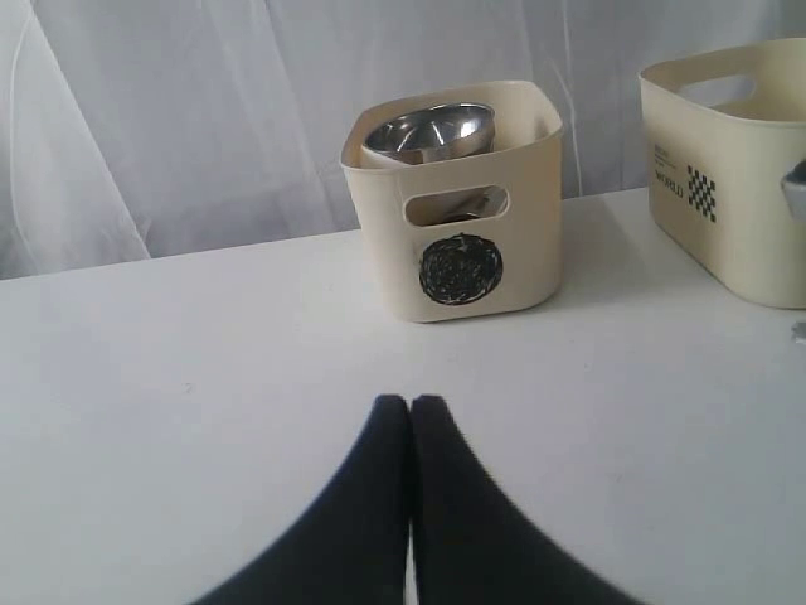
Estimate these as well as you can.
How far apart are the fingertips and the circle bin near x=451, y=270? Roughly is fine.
372 mm
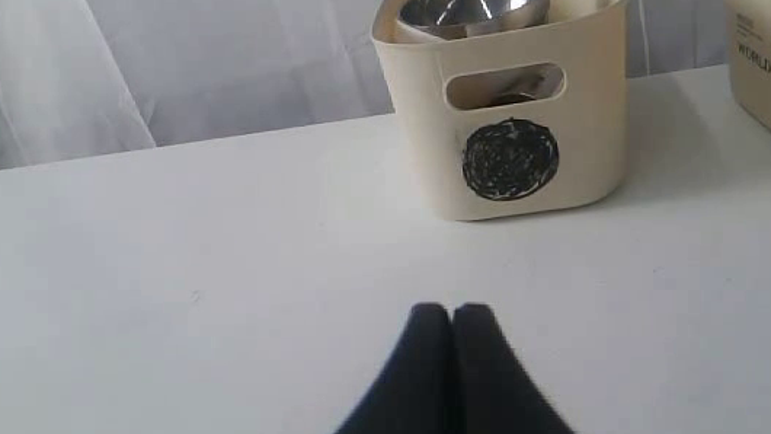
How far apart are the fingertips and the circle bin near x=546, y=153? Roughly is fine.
373 mm
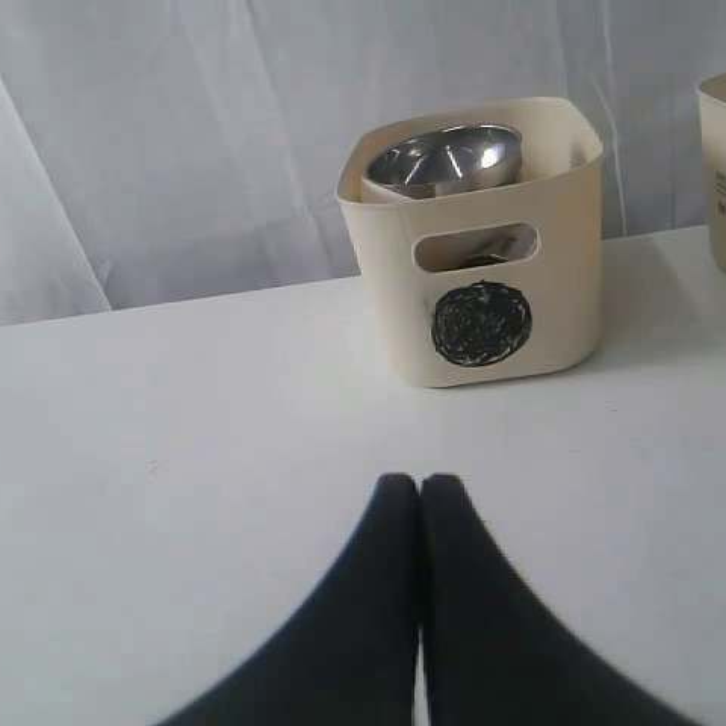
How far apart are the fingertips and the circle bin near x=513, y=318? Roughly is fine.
373 mm
